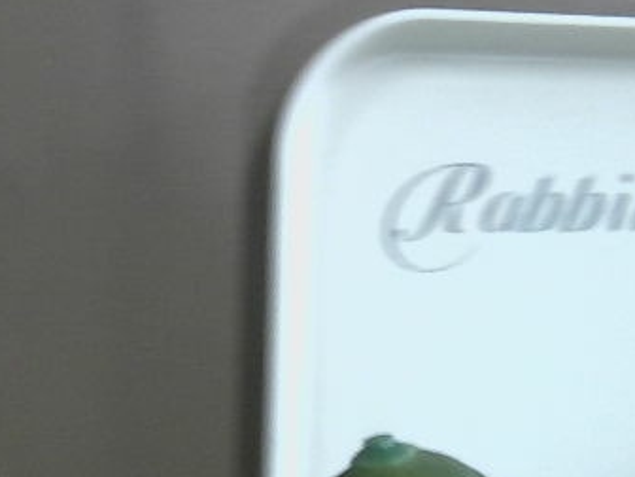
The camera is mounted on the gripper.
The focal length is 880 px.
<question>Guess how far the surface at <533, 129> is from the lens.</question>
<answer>22.6 centimetres</answer>
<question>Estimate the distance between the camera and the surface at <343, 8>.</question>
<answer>21.6 centimetres</answer>
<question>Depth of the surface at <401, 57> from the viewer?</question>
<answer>21.6 centimetres</answer>
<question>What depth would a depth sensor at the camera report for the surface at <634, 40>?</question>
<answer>22.2 centimetres</answer>
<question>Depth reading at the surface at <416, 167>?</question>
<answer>22.1 centimetres</answer>
